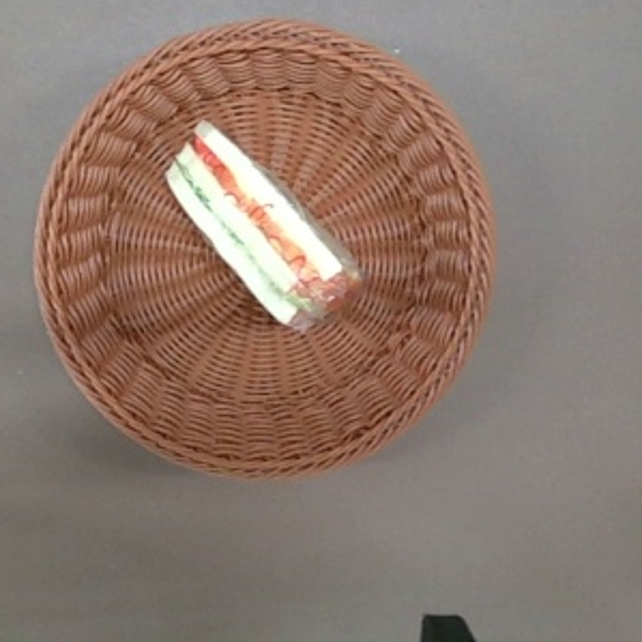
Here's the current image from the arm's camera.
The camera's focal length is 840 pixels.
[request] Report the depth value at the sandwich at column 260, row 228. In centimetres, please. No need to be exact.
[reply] ~48cm.
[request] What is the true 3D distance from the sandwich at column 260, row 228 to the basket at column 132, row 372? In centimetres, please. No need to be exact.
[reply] ~16cm.
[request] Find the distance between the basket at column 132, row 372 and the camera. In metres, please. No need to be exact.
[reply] ~0.58m.
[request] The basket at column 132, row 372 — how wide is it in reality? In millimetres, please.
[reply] ~290mm.
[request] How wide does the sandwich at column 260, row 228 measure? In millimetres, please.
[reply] ~52mm.
